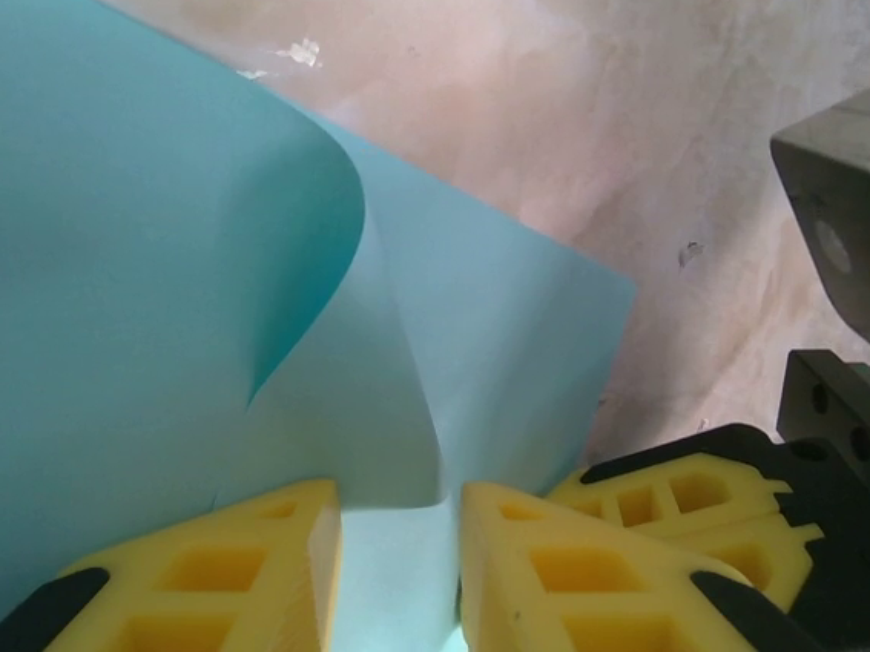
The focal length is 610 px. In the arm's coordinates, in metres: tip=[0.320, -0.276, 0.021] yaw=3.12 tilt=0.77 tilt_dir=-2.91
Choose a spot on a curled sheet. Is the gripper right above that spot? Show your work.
Curled sheet: at (192, 299)
Going straight down, the gripper lands at: (372, 492)
Error right in the picture ≈ -0.027 m
Error up in the picture ≈ 0.037 m
Picture right, in the arm's axes = (cos(yaw), sin(yaw)) = (cos(3.12), sin(3.12)) = (-1.000, 0.022)
Picture up, in the arm's axes = (-sin(yaw), cos(yaw)) = (-0.022, -1.000)
Move = error right * picture right + error up * picture up = -0.027 * (-1.000, 0.022) + 0.037 * (-0.022, -1.000) = (0.026, -0.038) m
New position = tip + move = (0.320, -0.276) + (0.026, -0.038) = (0.346, -0.314) m
Distance to move = sqrt(0.026^2 + (-0.038)^2) = 0.046 m
Lined up (within 0.02 m)? 0.046 >= 0.02, so no
